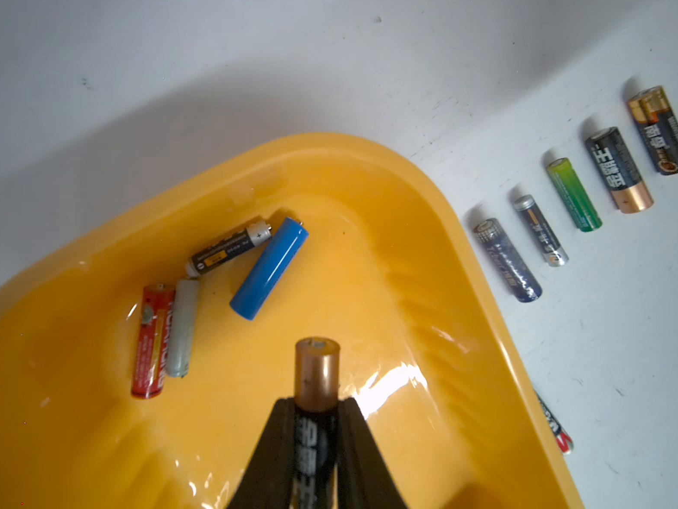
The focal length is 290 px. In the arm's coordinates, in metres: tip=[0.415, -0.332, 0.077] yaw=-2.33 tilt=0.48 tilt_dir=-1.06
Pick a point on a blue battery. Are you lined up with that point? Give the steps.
Blue battery: at (270, 268)
Where the gripper would land: (318, 409)
Error right in the image ≈ -0.016 m
Error up in the image ≈ 0.040 m
Image right, in the arm's axes = (cos(yaw), sin(yaw)) = (cos(-2.33), sin(-2.33)) = (-0.688, -0.725)
Image up, in the arm's axes = (-sin(yaw), cos(yaw)) = (0.725, -0.688)
Move = error right × image right + error up × image up = -0.016 × (-0.688, -0.725) + 0.040 × (0.725, -0.688) = (0.040, -0.016) m
New position = tip + move = (0.415, -0.332) + (0.040, -0.016) = (0.455, -0.348) m
Distance to move = √(0.040² + (-0.016)²) = 0.043 m
Lined up (within 0.02 m)? 0.043 ≥ 0.02, so no
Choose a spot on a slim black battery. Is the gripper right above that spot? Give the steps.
Slim black battery: at (228, 252)
Where the gripper would land: (318, 409)
Error right in the image ≈ -0.036 m
Error up in the image ≈ 0.048 m
Image right, in the arm's axes = (cos(yaw), sin(yaw)) = (cos(-2.33), sin(-2.33)) = (-0.688, -0.725)
Image up, in the arm's axes = (-sin(yaw), cos(yaw)) = (0.725, -0.688)
Move = error right × image right + error up × image up = -0.036 × (-0.688, -0.725) + 0.048 × (0.725, -0.688) = (0.060, -0.007) m
New position = tip + move = (0.415, -0.332) + (0.060, -0.007) = (0.475, -0.339) m
Distance to move = √(0.060² + (-0.007)²) = 0.060 m
Lined up (within 0.02 m)? 0.060 ≥ 0.02, so no
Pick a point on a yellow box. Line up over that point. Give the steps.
Yellow box: at (444, 250)
Where the gripper would land: (318, 409)
Error right in the image ≈ 0.051 m
Error up in the image ≈ 0.048 m
Image right, in the arm's axes = (cos(yaw), sin(yaw)) = (cos(-2.33), sin(-2.33)) = (-0.688, -0.725)
Image up, in the arm's axes = (-sin(yaw), cos(yaw)) = (0.725, -0.688)
Move = error right × image right + error up × image up = 0.051 × (-0.688, -0.725) + 0.048 × (0.725, -0.688) = (0.000, -0.070) m
New position = tip + move = (0.415, -0.332) + (0.000, -0.070) = (0.415, -0.402) m
Distance to move = √(0.000² + (-0.070)²) = 0.070 m
Already lined up (within 0.02 m)? 0.070 ≥ 0.02, so no
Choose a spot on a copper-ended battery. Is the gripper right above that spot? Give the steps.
Copper-ended battery: at (317, 367)
Where the gripper would land: (318, 409)
Error right in the image ≈ -0.003 m
Error up in the image ≈ 0.019 m
Image right, in the arm's axes = (cos(yaw), sin(yaw)) = (cos(-2.33), sin(-2.33)) = (-0.688, -0.725)
Image up, in the arm's axes = (-sin(yaw), cos(yaw)) = (0.725, -0.688)
Move = error right × image right + error up × image up = -0.003 × (-0.688, -0.725) + 0.019 × (0.725, -0.688) = (0.016, -0.011) m
New position = tip + move = (0.415, -0.332) + (0.016, -0.011) = (0.431, -0.343) m
Distance to move = √(0.016² + (-0.011)²) = 0.019 m
Lined up (within 0.02 m)? 0.019 < 0.02, so yes
